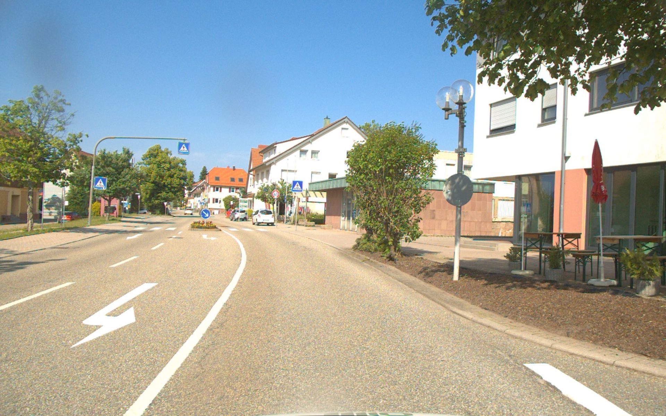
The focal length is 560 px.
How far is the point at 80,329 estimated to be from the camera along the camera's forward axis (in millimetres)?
6724

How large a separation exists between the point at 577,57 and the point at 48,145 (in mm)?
24227

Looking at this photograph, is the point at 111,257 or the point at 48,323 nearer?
the point at 48,323

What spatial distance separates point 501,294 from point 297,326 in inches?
144

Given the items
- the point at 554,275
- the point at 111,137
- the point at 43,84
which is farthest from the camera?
the point at 111,137

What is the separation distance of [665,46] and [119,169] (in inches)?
1852

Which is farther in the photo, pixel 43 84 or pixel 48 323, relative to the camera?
pixel 43 84

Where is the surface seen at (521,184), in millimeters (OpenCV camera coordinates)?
(6877, -715, 20989)

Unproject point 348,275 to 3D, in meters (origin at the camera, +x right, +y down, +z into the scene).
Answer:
(0.22, 1.53, 12.73)

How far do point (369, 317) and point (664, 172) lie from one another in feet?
36.1

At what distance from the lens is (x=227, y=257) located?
1660 cm

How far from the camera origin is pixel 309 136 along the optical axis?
7042cm

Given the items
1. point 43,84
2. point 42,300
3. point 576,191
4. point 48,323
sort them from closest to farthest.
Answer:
point 48,323, point 42,300, point 576,191, point 43,84

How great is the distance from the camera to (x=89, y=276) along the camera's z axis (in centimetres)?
1152

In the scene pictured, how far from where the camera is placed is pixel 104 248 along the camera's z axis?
1920cm

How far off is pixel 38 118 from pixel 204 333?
23245mm

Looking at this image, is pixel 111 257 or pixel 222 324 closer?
pixel 222 324

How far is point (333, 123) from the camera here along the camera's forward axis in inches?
2739

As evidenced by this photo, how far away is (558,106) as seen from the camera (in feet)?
61.7

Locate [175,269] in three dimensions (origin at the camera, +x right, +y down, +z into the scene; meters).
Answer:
(-3.83, 1.45, 13.17)

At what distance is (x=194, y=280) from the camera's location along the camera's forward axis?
11170mm

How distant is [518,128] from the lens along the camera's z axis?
20.9m

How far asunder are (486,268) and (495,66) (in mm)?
4914
